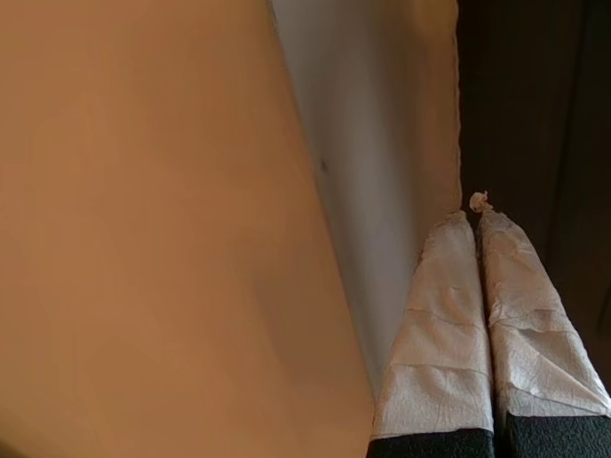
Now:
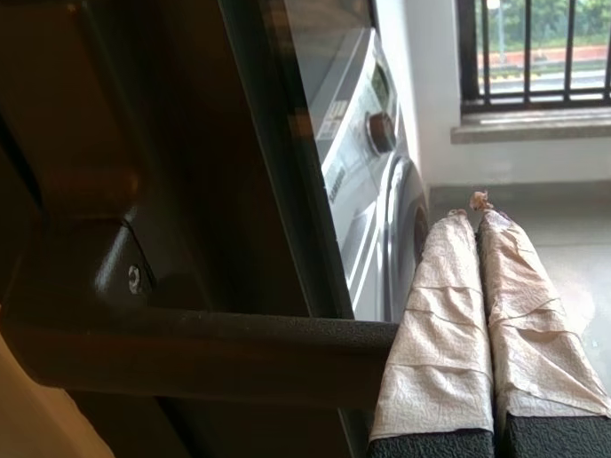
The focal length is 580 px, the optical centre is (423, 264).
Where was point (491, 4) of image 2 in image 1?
out of view
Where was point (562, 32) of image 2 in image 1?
out of view
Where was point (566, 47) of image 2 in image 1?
out of view
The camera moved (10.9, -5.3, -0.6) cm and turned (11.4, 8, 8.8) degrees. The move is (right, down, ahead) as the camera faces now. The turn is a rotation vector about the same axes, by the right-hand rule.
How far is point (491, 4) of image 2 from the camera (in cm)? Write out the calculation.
In image 1: out of view, so can't triangulate
Estimated depth ~ 195.1 cm
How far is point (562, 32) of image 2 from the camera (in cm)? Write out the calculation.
In image 1: out of view, so can't triangulate
Estimated depth ~ 199.3 cm
